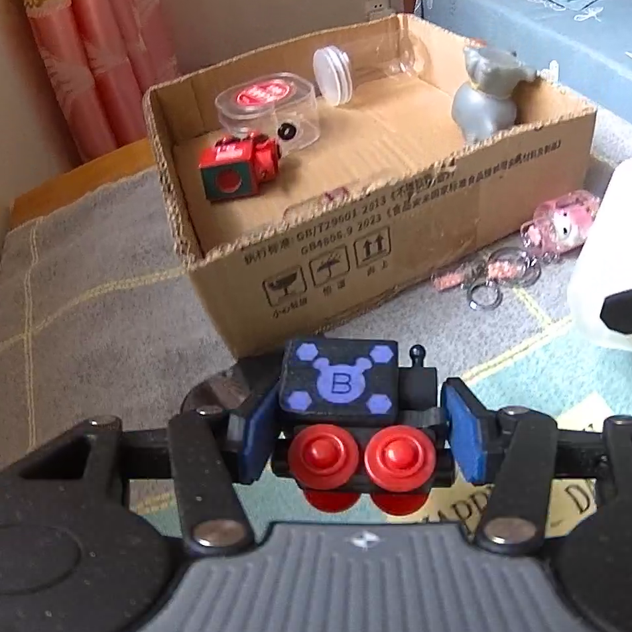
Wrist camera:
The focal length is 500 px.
Prompt: To fix the centring error on the cardboard box at (427, 197), should the camera be rotated right or left?
Response: right

Prompt: Where would the cardboard box at (427, 197) land, top or bottom, once the image is given a quarter-turn clockwise?
Response: bottom

